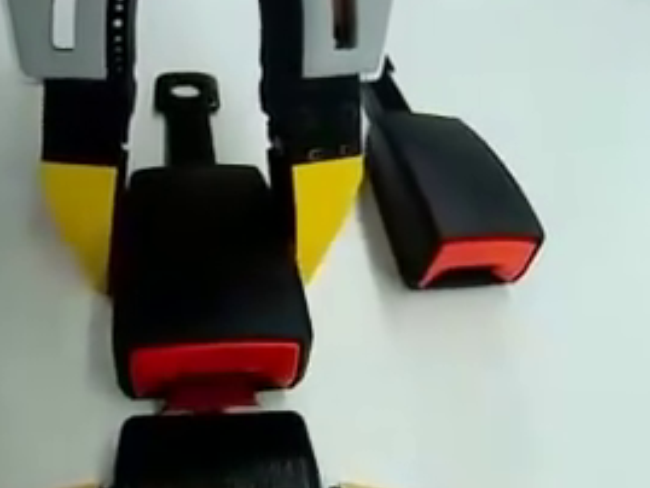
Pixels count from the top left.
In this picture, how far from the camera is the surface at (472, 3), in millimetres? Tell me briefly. The z-distance from the camera to the surface at (472, 3) is 397 mm.
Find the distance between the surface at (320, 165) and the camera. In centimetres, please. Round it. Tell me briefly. From where the picture was taken, the surface at (320, 165) is about 14 cm away.
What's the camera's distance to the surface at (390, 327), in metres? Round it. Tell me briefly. The surface at (390, 327) appears at a camera distance of 0.18 m.
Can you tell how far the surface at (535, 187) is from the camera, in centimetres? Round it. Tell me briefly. The camera is separated from the surface at (535, 187) by 26 cm.
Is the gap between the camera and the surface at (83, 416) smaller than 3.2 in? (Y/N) N
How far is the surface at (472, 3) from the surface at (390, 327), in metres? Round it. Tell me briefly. Straight-line distance, the surface at (472, 3) to the surface at (390, 327): 0.34 m.
